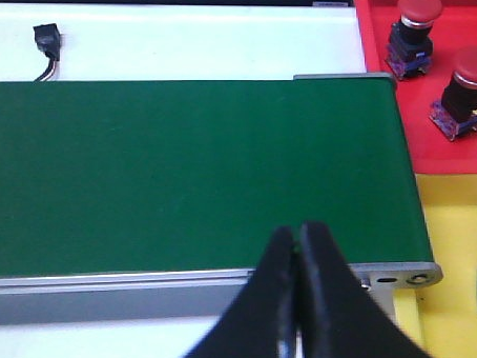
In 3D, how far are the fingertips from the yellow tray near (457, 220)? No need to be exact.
31cm.
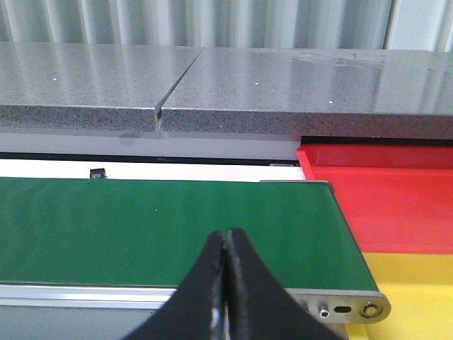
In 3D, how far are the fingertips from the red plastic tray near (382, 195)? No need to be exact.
43cm.
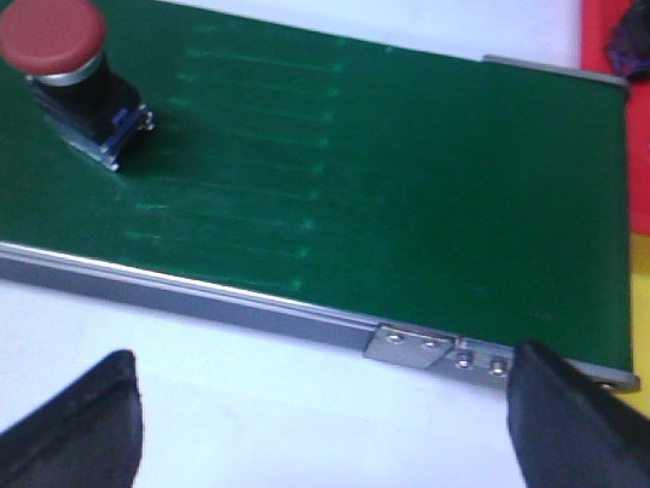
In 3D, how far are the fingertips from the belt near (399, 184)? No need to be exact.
18cm.
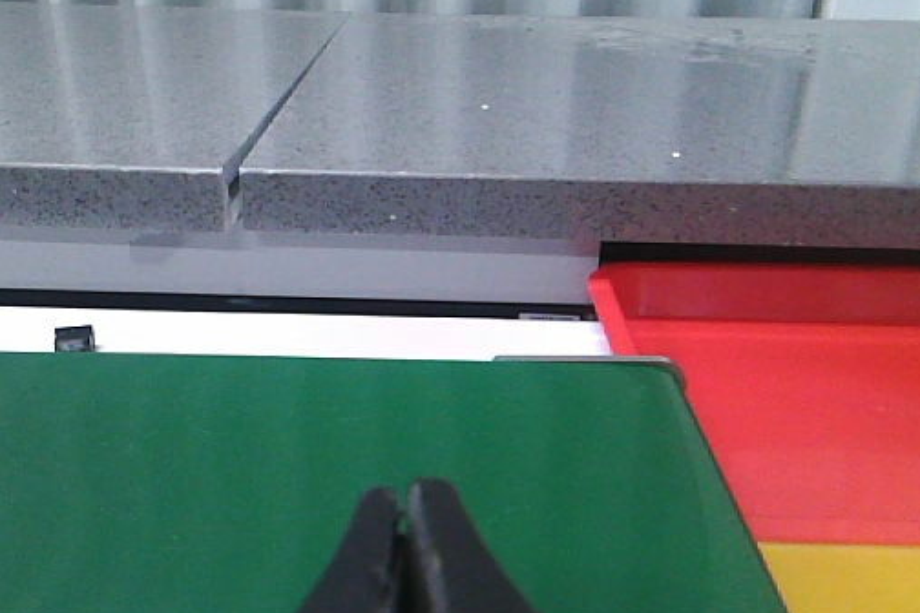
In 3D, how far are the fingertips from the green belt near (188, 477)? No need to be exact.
21cm.
